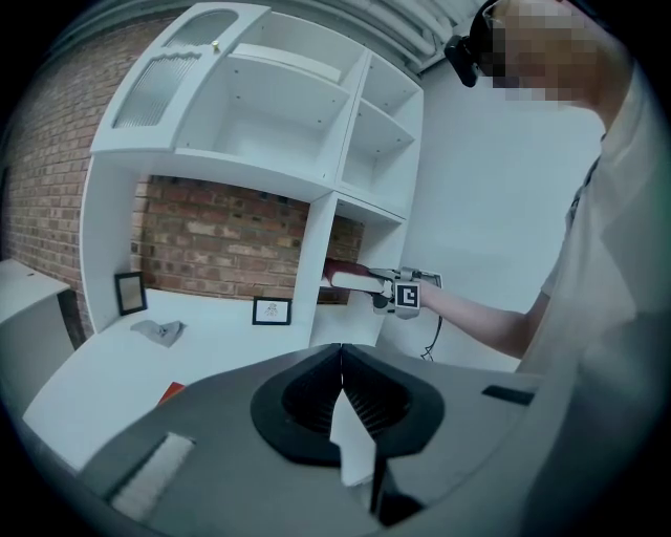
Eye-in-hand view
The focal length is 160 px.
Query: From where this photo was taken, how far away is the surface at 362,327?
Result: The surface at 362,327 sits about 25.6in away.
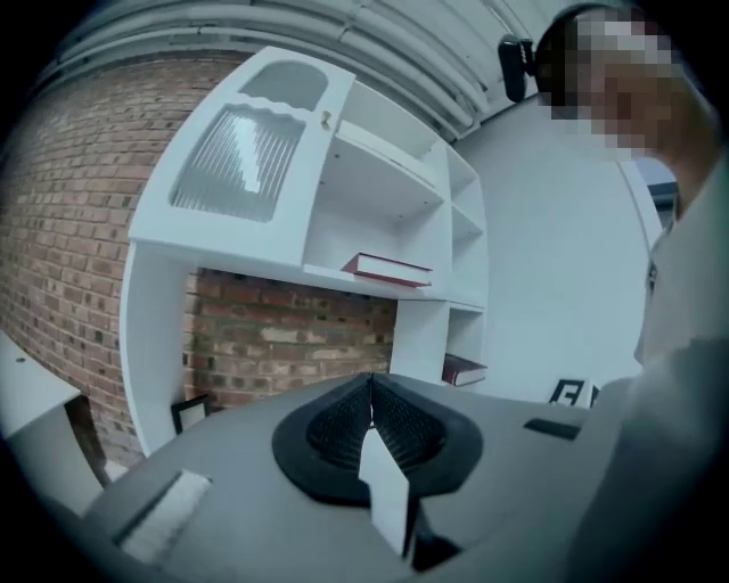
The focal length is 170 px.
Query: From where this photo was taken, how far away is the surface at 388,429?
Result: The surface at 388,429 sits about 3.5in away.
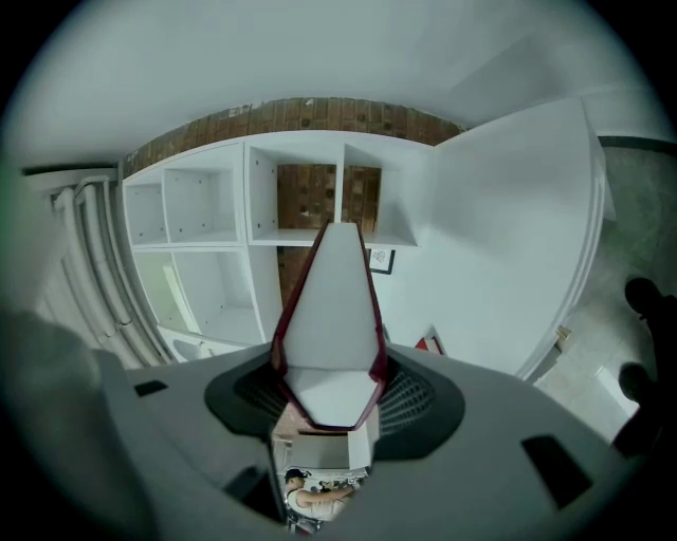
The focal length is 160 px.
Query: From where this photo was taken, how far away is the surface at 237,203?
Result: The surface at 237,203 sits about 14.9in away.
